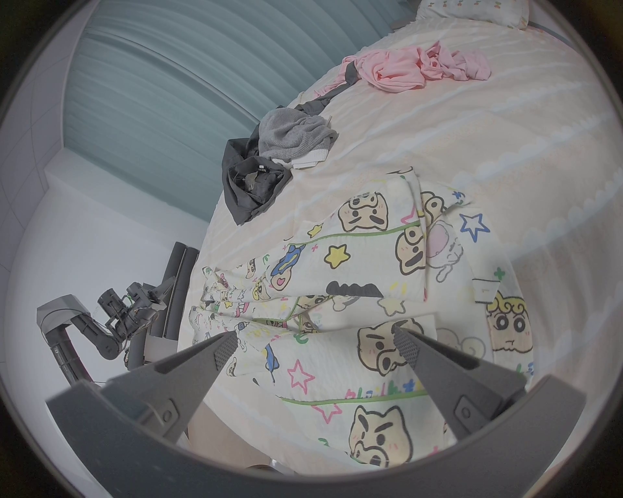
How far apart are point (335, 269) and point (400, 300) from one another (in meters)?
0.059

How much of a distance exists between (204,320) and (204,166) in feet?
6.126

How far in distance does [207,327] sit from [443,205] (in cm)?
44.7

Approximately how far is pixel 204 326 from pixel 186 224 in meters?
2.305

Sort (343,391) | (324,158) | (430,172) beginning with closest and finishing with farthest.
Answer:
(343,391)
(430,172)
(324,158)

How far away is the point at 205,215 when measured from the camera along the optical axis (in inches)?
86.00

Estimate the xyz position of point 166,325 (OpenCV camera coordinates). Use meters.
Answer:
(-1.611, 0.840, 1.414)

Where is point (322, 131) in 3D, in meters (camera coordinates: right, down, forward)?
(0.022, -0.232, 0.287)

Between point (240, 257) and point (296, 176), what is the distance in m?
0.217

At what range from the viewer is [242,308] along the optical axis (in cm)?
25.9

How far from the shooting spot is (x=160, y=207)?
1.721 meters

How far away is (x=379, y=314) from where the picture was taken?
0.129 m

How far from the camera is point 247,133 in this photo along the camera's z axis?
4.230 ft

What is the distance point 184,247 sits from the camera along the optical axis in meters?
1.888

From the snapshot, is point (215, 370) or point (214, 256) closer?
point (215, 370)

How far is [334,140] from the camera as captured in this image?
11.42 inches

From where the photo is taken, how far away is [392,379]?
8.7cm

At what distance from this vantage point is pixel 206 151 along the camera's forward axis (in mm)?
1388

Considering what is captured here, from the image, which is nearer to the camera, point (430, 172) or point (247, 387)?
point (430, 172)

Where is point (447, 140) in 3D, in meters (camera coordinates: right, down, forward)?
(0.150, -0.119, 0.130)

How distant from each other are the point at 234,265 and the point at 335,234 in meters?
0.306

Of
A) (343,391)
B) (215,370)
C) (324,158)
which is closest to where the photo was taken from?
(215,370)

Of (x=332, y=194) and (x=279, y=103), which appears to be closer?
(x=332, y=194)
